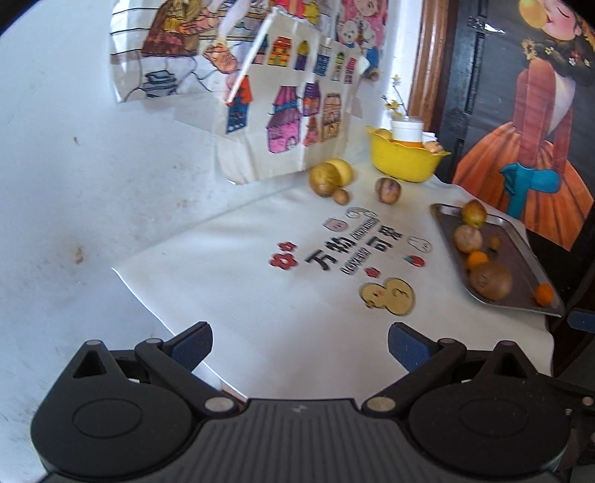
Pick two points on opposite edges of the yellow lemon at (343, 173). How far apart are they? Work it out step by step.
Physical span: about 5.6 cm
Endpoints: (335, 158), (349, 183)
Span in the image = sqrt((349 - 335)^2 + (183 - 158)^2) = 29 px
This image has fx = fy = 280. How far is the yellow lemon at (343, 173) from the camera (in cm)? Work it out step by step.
Depth = focal length * physical span / span in the image = 280 * 5.6 / 29 = 54.1 cm
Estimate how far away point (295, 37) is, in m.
0.31
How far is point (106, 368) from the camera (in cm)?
6.4
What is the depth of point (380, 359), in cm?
21.7
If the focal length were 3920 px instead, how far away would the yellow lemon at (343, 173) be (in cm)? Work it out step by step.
Depth = focal length * physical span / span in the image = 3920 * 5.6 / 29 = 757.0 cm
